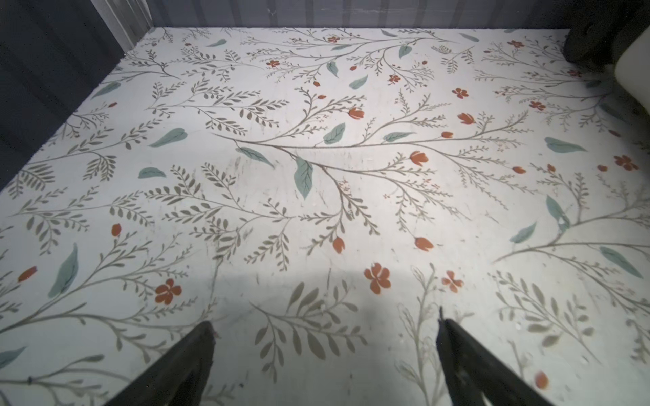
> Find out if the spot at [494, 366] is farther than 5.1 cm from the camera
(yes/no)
Yes.
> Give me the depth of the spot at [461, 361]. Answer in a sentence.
The z-distance from the camera to the spot at [461, 361] is 7.8 cm.
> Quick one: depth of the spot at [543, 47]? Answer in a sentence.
The depth of the spot at [543, 47] is 29.2 cm.
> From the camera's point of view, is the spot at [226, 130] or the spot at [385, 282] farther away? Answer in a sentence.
Looking at the spot at [385, 282] and the spot at [226, 130], the one further back is the spot at [226, 130].
